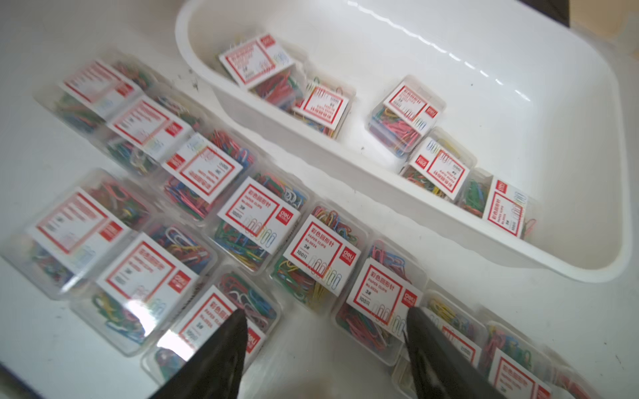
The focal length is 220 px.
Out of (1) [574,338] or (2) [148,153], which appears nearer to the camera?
(2) [148,153]

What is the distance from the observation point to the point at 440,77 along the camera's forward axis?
280 millimetres

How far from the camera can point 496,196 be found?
0.203 m

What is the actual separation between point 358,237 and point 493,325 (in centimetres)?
12.0

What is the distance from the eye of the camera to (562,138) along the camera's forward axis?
23.1cm

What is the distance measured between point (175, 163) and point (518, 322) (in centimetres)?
31.2

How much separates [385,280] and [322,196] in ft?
0.275

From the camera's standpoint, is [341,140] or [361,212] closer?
[361,212]

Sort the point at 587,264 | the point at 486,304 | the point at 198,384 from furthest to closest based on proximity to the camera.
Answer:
the point at 486,304, the point at 587,264, the point at 198,384

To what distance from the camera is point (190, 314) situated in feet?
0.456

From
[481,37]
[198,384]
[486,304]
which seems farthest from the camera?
[481,37]

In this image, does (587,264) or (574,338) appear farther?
(574,338)

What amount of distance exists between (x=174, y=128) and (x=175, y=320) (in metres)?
0.131

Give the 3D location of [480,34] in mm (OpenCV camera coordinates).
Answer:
(178, -172, 255)

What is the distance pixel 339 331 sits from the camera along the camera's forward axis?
0.558 ft

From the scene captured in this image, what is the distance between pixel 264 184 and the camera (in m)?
0.178

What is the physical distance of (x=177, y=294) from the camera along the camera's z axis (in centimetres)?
14.2

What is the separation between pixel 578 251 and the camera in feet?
0.558

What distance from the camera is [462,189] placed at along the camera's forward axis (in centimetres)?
20.9

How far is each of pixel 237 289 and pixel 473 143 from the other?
275 millimetres

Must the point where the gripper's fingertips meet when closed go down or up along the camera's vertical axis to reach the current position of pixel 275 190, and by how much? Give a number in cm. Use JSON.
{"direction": "up", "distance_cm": 5.5}

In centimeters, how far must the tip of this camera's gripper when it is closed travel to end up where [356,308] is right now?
7.0

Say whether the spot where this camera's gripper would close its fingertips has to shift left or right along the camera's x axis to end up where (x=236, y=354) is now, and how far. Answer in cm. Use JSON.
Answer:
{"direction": "left", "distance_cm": 3.5}

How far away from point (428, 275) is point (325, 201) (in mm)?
108

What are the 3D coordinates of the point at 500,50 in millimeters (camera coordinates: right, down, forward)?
(204, -157, 258)

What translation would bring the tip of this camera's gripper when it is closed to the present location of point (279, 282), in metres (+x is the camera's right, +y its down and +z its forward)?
(-0.033, 0.008, 0.066)

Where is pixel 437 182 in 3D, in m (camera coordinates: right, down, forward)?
(0.101, -0.011, 0.198)
